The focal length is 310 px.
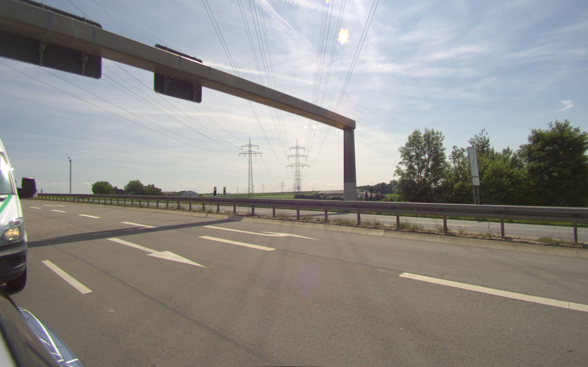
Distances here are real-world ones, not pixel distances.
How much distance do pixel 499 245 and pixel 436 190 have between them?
31.0 metres

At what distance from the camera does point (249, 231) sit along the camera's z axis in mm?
9919

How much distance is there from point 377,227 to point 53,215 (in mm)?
18554

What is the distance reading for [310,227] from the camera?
1035 cm

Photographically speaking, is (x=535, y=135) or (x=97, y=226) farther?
(x=535, y=135)

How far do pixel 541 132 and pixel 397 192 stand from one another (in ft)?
52.0

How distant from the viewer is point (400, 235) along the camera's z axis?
327 inches

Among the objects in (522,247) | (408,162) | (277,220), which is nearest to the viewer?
(522,247)

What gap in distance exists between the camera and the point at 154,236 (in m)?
9.31

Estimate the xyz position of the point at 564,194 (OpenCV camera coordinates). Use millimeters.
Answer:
(26624, 1189, 29566)

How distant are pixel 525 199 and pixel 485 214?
28.8 m

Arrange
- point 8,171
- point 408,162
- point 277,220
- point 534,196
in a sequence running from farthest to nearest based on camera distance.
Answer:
point 408,162
point 534,196
point 277,220
point 8,171

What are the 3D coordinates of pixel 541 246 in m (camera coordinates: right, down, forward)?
(5.27, 1.29, 6.38)

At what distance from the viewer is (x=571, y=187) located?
2920cm

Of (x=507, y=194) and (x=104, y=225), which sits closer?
(x=104, y=225)

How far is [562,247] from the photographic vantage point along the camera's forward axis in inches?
243

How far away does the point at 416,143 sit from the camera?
125ft

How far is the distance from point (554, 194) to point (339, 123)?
2437 cm

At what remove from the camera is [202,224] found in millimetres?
12164

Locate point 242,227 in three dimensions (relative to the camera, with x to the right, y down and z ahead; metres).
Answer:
(-1.69, 1.59, 11.06)

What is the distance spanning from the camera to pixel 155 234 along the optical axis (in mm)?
9549

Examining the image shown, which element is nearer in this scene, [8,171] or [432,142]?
[8,171]

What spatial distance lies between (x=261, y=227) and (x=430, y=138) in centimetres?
3240
